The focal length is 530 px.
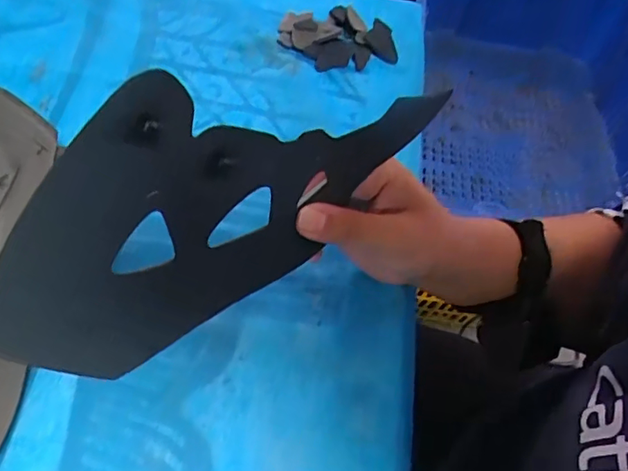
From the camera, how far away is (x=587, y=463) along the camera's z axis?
28.0 cm

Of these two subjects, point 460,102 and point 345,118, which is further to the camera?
point 460,102

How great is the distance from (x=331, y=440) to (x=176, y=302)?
0.396 feet

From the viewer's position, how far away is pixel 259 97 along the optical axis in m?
0.441

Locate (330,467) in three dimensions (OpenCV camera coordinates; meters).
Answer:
(0.009, 0.122, 0.281)

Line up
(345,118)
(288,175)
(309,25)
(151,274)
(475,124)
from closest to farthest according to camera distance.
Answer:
(151,274) → (288,175) → (345,118) → (309,25) → (475,124)

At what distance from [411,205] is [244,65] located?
9.35 inches

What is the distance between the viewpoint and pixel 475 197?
3.046ft

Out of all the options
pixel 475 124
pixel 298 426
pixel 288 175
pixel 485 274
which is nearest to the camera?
pixel 288 175

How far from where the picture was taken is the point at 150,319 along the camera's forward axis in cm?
22.7

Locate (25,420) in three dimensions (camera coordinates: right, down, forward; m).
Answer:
(-0.152, 0.098, 0.273)

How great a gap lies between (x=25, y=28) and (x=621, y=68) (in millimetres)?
1081

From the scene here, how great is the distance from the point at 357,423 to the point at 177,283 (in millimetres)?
134

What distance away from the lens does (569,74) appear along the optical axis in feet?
3.649

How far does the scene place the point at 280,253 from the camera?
0.270m

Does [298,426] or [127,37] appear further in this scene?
[127,37]

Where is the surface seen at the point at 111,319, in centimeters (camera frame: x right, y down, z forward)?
(-8.2, 3.4, 21.3)

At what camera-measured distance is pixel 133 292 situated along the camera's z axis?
0.712 ft

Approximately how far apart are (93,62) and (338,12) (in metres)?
0.230

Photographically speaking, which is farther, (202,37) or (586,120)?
(586,120)

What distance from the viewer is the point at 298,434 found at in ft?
0.948

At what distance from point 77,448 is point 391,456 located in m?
0.167

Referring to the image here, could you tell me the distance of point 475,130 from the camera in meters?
1.068
